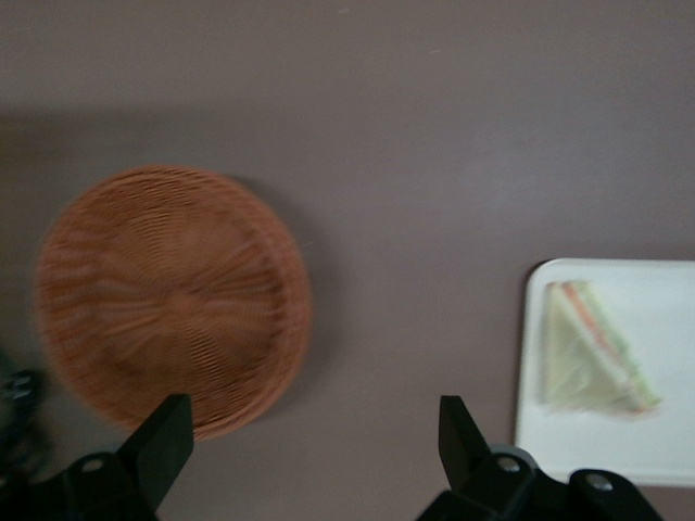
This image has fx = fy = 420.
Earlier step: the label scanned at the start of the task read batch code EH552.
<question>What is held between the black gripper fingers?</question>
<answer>Nothing is held; the gripper fingers are apart with only the bare surface visible between them.</answer>
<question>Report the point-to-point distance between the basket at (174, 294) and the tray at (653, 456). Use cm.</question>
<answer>59.1 cm</answer>
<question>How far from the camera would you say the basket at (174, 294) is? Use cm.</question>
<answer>47.9 cm</answer>
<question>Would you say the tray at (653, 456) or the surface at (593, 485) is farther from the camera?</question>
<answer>The tray at (653, 456)</answer>
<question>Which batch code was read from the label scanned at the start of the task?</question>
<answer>The batch code read from the label was EH552.</answer>
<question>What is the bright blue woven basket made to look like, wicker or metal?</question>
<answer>The woven basket looks like wicker, but it is reddish-brown rather than bright blue.</answer>
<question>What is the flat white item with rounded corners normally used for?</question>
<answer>Holding or serving food</answer>
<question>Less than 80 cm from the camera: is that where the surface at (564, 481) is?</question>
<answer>Yes</answer>
